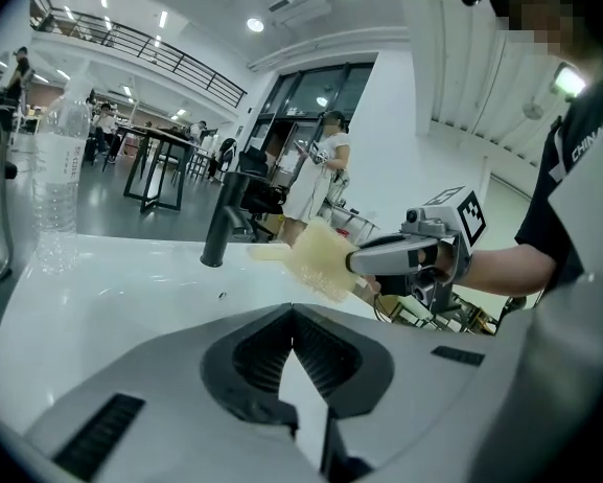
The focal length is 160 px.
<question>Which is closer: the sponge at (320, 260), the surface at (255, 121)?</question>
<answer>The closer one is the sponge at (320, 260).</answer>
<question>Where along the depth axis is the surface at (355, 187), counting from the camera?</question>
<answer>About 240.4 centimetres.</answer>
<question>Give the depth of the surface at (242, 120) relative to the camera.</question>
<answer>412.9 centimetres from the camera.</answer>
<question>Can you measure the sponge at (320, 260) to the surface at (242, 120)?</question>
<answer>Looks like 592.7 centimetres.</answer>
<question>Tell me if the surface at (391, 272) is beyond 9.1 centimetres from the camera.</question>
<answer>Yes</answer>
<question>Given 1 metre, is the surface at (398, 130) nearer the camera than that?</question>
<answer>No</answer>
